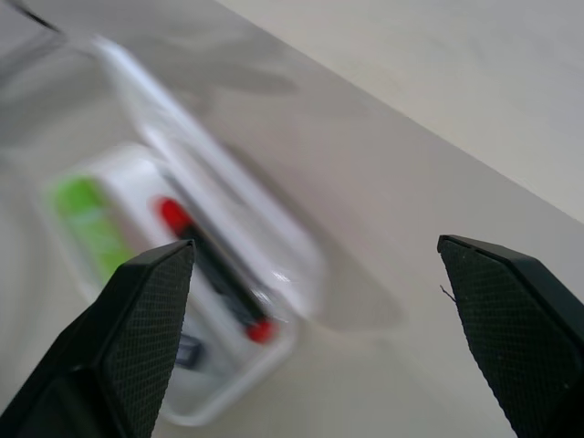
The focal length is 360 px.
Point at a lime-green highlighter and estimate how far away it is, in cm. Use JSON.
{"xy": [79, 201], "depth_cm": 25.2}
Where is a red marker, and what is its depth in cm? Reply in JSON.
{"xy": [246, 309], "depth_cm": 22.3}
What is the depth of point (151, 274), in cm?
7.3
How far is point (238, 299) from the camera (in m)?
0.226
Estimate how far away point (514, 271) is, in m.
0.071
